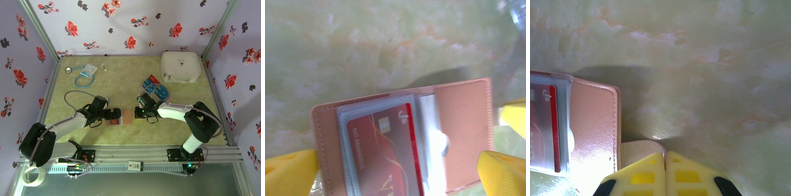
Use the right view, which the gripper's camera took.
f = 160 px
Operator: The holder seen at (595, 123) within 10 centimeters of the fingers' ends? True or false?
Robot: true
